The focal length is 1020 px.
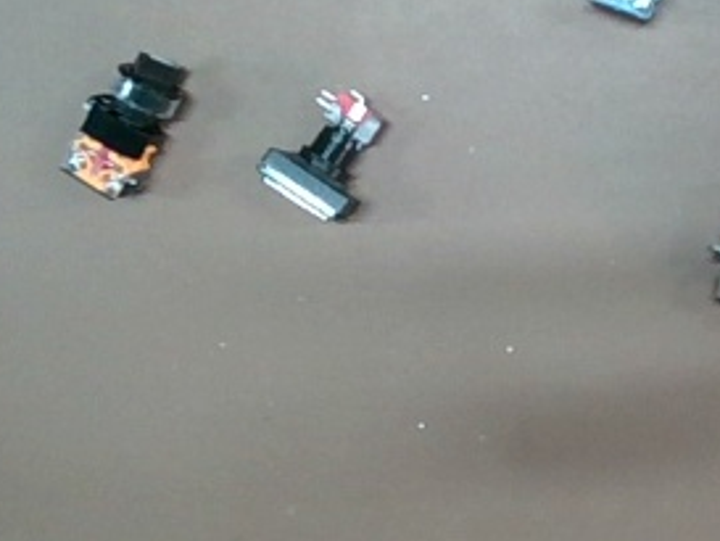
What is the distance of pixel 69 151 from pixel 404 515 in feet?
0.914

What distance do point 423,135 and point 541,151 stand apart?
0.065 m

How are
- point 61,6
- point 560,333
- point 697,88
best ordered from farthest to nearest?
point 61,6
point 560,333
point 697,88

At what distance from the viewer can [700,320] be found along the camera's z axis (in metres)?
0.536

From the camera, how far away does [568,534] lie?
0.575m

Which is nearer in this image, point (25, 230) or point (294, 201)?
point (294, 201)

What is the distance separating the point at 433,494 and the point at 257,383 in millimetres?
119

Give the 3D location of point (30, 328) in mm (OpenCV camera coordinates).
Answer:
(-185, 33, 632)

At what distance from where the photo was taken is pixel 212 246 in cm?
59.7

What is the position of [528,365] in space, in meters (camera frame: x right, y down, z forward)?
(0.094, 0.053, 0.564)

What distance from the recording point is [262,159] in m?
0.579

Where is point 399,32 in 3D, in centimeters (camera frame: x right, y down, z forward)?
(2.2, -12.7, 55.1)

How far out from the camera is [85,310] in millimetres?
622

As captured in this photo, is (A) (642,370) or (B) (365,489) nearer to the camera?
(A) (642,370)

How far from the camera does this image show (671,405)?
1.796 feet

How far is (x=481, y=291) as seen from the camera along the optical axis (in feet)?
1.848

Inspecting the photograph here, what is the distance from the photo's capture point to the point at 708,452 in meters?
0.547

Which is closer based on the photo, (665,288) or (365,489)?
(665,288)

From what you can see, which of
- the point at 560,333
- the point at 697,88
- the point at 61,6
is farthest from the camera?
the point at 61,6

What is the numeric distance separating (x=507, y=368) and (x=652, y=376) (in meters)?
0.081

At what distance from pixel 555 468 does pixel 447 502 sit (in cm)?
6.6

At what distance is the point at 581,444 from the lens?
0.564 metres

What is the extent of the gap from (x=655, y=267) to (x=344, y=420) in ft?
0.646
